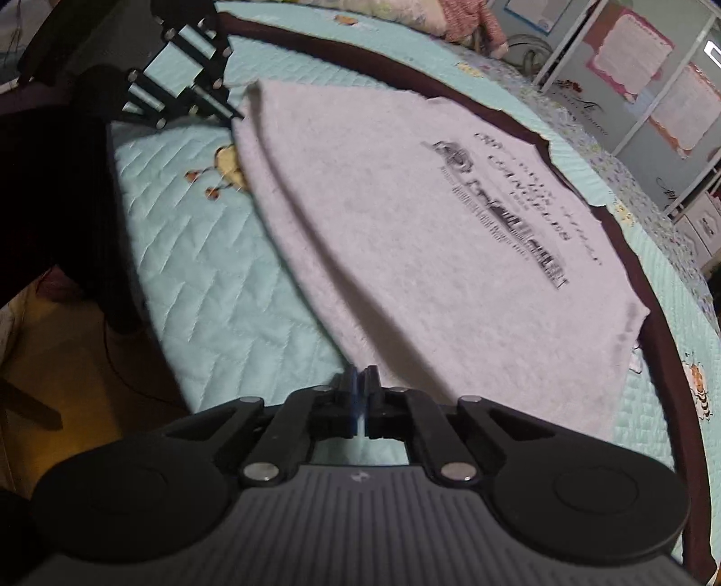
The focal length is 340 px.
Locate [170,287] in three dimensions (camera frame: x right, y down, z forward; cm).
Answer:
(-9.1, -0.3, 14.0)

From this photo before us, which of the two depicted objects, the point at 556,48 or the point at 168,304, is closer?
the point at 168,304

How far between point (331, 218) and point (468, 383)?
0.122 m

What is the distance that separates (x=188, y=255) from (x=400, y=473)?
0.146m

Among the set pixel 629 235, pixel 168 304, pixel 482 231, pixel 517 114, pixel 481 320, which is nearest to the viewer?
pixel 168 304

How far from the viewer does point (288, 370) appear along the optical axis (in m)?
0.141

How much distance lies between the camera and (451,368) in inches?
6.58

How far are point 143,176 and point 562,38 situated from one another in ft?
8.660

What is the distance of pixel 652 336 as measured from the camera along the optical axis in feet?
0.939

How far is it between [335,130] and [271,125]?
57 millimetres

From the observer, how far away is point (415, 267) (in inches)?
8.07

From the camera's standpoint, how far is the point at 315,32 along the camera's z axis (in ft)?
1.669

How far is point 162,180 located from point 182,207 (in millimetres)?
31

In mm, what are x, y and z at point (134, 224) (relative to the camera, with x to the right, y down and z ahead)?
(-125, -38, 150)

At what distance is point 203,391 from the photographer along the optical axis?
122 mm

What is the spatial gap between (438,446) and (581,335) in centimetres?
24.4

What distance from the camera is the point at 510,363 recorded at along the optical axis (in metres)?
0.190

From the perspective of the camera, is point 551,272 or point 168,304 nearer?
point 168,304

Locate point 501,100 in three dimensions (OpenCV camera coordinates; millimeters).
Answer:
(332, -467, 666)

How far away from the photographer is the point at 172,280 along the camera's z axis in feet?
0.469

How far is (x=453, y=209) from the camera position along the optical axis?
10.53 inches

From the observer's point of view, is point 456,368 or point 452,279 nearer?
point 456,368

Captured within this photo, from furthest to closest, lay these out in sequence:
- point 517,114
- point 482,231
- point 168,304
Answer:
point 517,114, point 482,231, point 168,304
